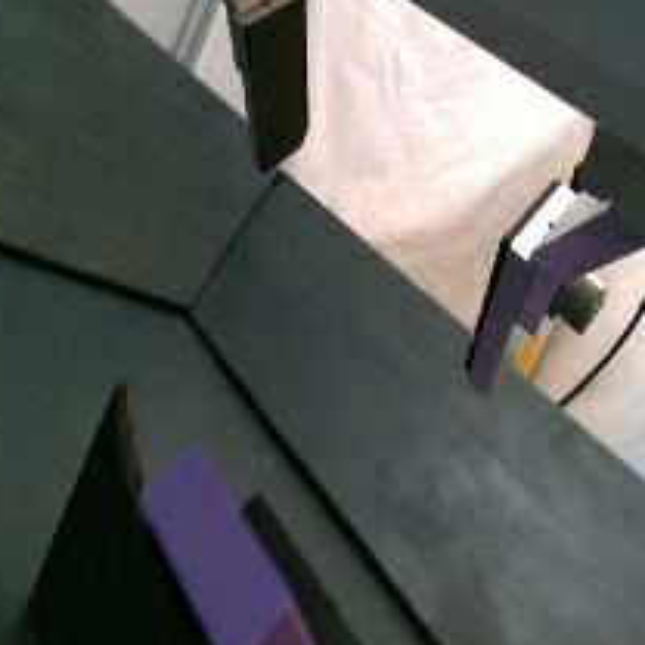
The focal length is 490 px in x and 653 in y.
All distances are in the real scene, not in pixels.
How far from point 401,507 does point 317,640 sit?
0.538 feet

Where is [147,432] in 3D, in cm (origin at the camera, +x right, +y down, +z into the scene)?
(-11.1, 5.3, 31.1)

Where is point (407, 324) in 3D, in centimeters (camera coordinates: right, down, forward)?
(8.4, 0.1, 47.7)

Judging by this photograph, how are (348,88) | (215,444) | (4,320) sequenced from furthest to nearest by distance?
(348,88), (215,444), (4,320)

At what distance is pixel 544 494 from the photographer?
1.206 ft

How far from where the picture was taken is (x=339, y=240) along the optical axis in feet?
1.830

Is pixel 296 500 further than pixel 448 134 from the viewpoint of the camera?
No

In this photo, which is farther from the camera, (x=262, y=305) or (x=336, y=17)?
(x=336, y=17)

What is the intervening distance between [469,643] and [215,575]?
0.798 feet

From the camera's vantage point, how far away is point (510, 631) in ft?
1.024

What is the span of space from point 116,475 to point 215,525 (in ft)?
0.145

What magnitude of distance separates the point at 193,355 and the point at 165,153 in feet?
0.537

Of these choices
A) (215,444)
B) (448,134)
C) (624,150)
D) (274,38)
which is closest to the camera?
(624,150)

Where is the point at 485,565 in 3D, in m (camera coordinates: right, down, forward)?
(0.116, 0.130, 0.337)

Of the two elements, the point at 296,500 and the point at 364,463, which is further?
the point at 364,463

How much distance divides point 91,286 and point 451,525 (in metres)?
0.332

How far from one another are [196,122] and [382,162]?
0.830 ft

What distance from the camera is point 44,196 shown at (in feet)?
1.292

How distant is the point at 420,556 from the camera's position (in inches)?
13.51

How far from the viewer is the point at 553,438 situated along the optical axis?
0.397 meters

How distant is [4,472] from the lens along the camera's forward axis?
0.220 m

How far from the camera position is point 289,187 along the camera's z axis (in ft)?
2.055

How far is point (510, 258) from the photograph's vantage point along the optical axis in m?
0.106
